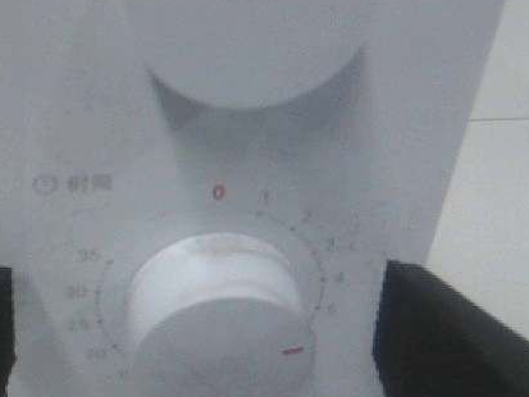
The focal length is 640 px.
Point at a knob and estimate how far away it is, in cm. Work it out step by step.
Position in the image: (219, 334)
Edges: (129, 346), (303, 309)
Span in pixels = √((303 − 129)² + (346 − 309)²) = 178 px
True span ≈ 3.5 cm
Depth = focal length × true span / span in pixels = 640 × 3.5 / 178 = 12.6 cm
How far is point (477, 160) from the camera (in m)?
0.399
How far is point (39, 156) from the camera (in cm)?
11.8
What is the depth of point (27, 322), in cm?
13.9
